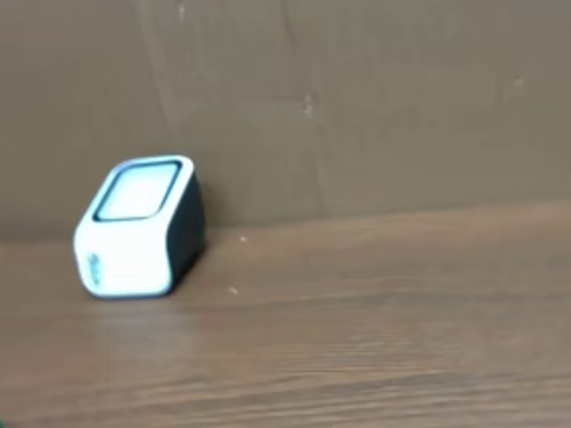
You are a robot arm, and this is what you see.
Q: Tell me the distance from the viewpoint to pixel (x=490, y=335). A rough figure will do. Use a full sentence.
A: The camera is separated from pixel (x=490, y=335) by 42 centimetres.
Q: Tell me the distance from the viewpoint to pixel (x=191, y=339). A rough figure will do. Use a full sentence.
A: The camera is separated from pixel (x=191, y=339) by 49 centimetres.
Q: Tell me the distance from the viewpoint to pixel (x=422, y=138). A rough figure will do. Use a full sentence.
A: The camera is separated from pixel (x=422, y=138) by 60 centimetres.
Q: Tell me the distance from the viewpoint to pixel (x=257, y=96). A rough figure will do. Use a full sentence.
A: The camera is separated from pixel (x=257, y=96) by 62 centimetres.
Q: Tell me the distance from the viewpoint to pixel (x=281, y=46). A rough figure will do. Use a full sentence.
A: The camera is separated from pixel (x=281, y=46) by 60 centimetres.
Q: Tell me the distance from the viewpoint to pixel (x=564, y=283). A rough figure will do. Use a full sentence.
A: The camera is separated from pixel (x=564, y=283) by 46 centimetres.
